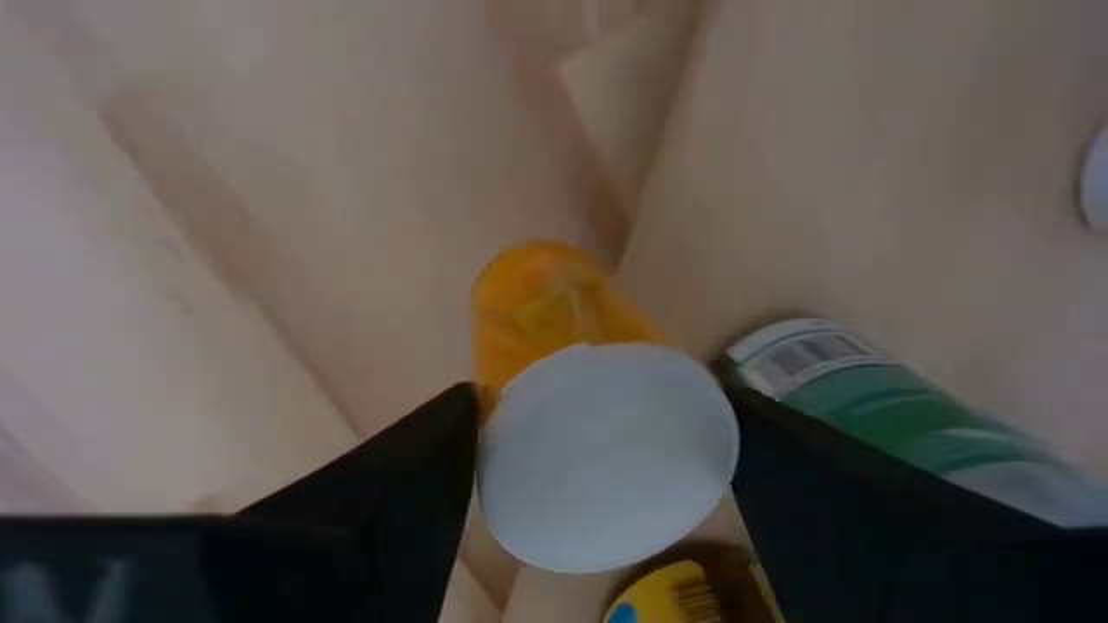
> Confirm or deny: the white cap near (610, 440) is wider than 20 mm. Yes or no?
yes
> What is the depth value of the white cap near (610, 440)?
90 mm
